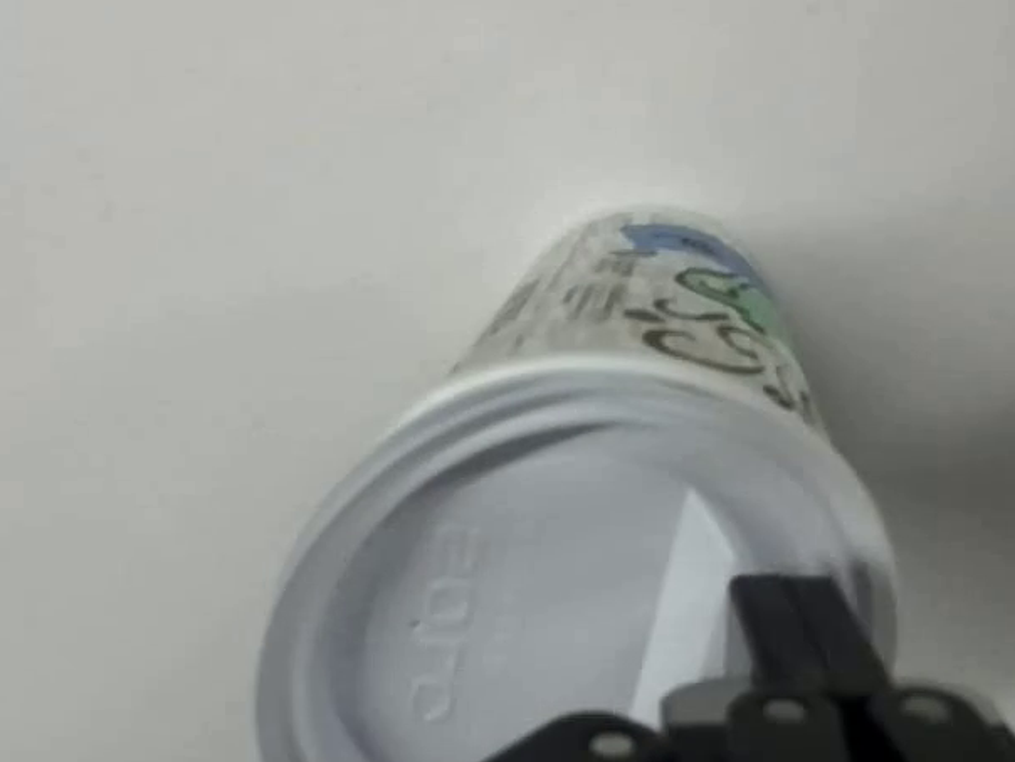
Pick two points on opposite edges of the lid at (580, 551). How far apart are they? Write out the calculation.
Physical size ≈ 8.6 cm
Opposite edges: (261, 662), (843, 460)
Size in the image = sqrt((843 - 261)^2 + (662 - 460)^2) = 616 px
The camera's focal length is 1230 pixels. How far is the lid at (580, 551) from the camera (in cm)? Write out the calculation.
Depth = focal length * physical size / size in the image = 1230 * 8.6 / 616 = 17.2 cm
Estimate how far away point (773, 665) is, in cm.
14.0
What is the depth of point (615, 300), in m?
0.203
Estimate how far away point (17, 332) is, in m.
0.310
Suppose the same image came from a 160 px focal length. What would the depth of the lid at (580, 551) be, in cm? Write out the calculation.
Depth = focal length * physical size / size in the image = 160 * 8.6 / 616 = 2.2 cm
